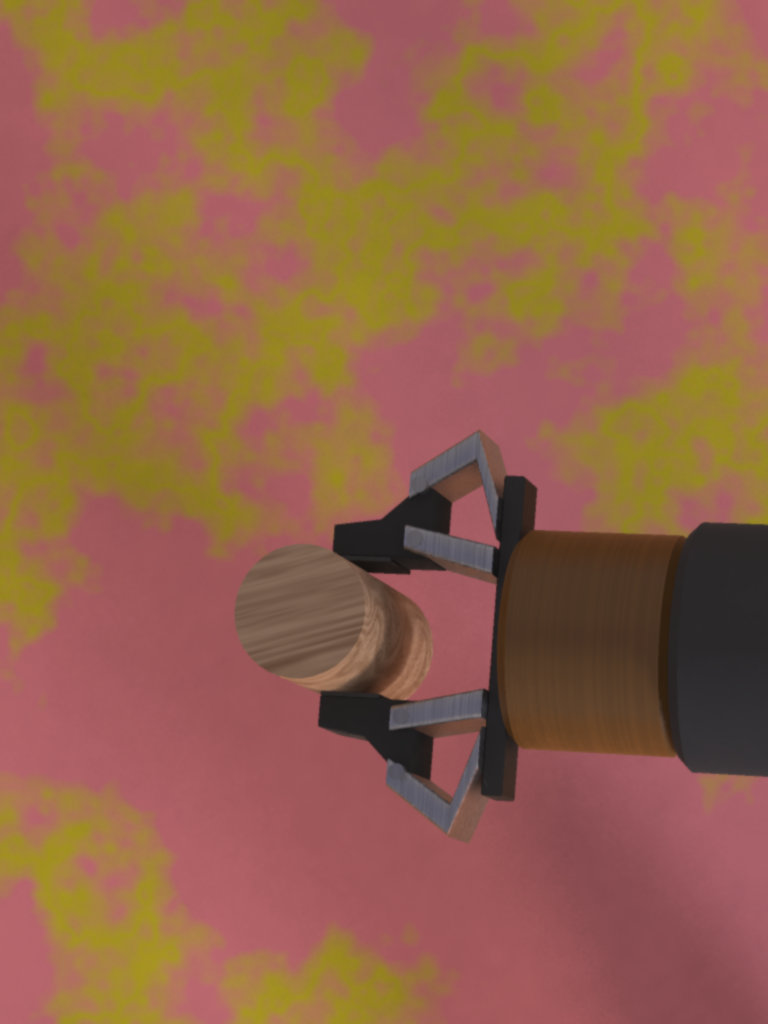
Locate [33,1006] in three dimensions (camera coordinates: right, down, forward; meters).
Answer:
(-0.126, 0.178, 1.131)

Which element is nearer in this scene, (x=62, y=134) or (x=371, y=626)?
(x=371, y=626)

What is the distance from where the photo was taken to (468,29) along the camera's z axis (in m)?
1.141

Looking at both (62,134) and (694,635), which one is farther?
(62,134)

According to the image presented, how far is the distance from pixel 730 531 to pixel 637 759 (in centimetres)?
30.6

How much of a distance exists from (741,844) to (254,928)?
0.177 m

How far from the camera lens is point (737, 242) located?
3.725 ft

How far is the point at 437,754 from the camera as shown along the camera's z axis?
113.1 centimetres

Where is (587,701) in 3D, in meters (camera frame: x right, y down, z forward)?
(0.054, 0.050, 0.830)

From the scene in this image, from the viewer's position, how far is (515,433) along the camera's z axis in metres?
1.135

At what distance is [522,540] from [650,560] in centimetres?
3.8

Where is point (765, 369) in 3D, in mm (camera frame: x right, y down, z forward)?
(137, -51, 1133)

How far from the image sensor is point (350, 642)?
2.739 ft

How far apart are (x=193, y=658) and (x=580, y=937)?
17.1 cm

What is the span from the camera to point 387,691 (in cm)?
88.7

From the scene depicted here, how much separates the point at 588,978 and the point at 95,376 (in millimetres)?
280

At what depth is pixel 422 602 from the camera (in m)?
1.133

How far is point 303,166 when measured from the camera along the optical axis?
1.141m

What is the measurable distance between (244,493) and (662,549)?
12.79 inches

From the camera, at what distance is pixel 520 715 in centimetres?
83.8
